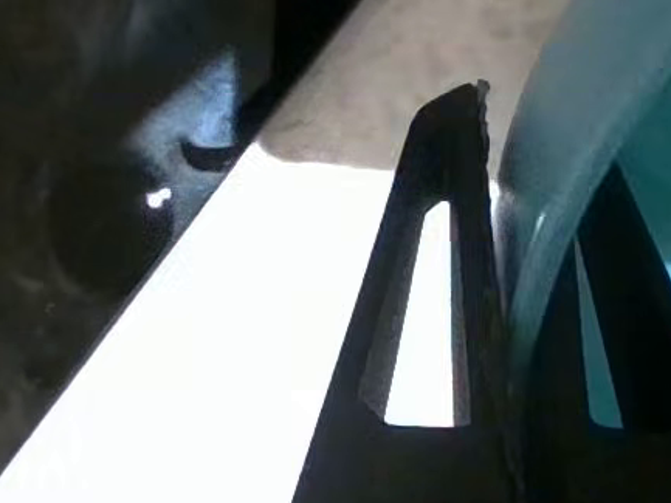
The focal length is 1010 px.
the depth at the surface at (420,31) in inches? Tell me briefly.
In this image, the depth of the surface at (420,31) is roughly 5.8 inches.

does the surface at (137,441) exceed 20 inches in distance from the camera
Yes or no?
No.

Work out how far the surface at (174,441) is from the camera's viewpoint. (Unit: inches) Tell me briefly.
The estimated depth of the surface at (174,441) from the camera is 7.2 inches.

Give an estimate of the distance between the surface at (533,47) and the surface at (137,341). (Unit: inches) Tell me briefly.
distance from the surface at (533,47) to the surface at (137,341) is roughly 3.2 inches

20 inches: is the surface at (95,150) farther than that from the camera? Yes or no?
No.

